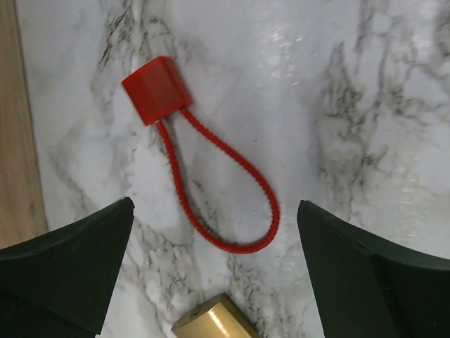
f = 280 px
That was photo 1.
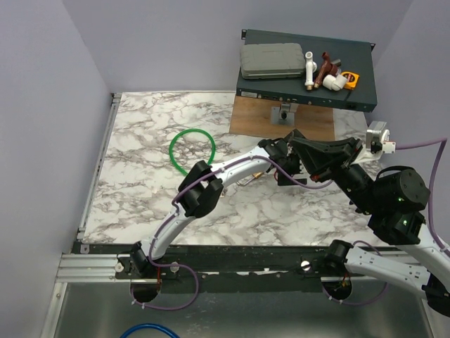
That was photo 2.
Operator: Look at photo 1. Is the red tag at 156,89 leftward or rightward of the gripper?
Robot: left
